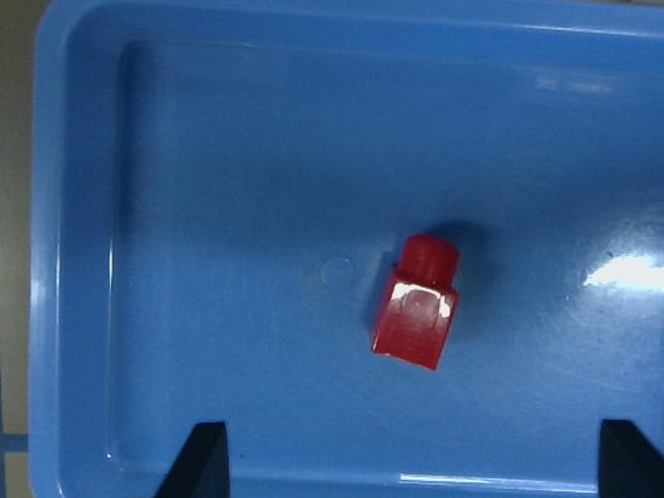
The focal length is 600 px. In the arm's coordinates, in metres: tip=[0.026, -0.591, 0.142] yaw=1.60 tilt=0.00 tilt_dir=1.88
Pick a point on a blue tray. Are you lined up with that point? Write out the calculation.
Blue tray: pixel (249, 137)
Spot straight below the gripper: (396, 313)
Error right in the image: about -0.070 m
Error up in the image: about 0.079 m
Image right, in the arm's axes = (cos(yaw), sin(yaw)) = (cos(1.60), sin(1.60)) = (-0.029, 1.000)
Image up, in the arm's axes = (-sin(yaw), cos(yaw)) = (-1.000, -0.029)
Move = error right * image right + error up * image up = -0.070 * (-0.029, 1.000) + 0.079 * (-1.000, -0.029) = (-0.077, -0.072) m
Target = tip + move = (0.026, -0.591) + (-0.077, -0.072) = (-0.051, -0.663) m
Distance to move = sqrt((-0.077)^2 + (-0.072)^2) = 0.105 m
Lined up (within 0.02 m)? 0.105 >= 0.02, so no
